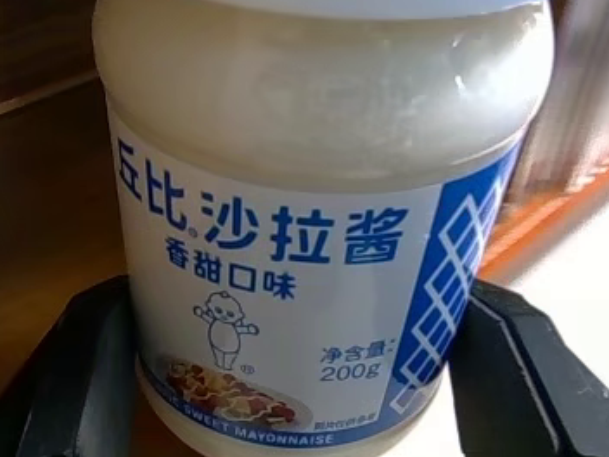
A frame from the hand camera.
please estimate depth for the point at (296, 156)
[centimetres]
6.7

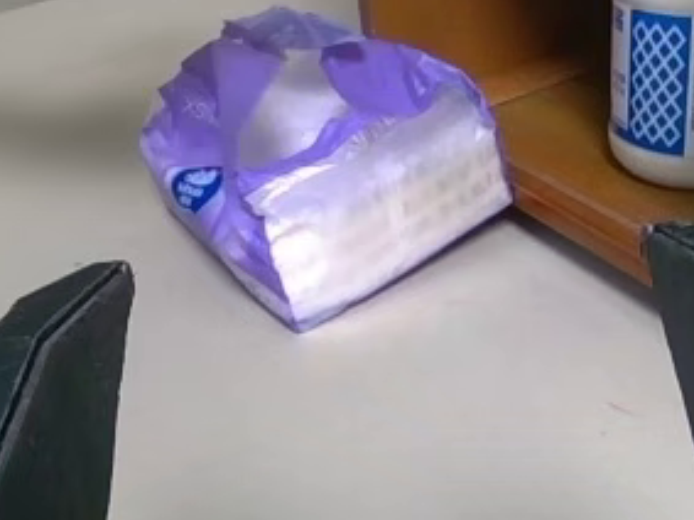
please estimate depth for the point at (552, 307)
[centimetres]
29.0

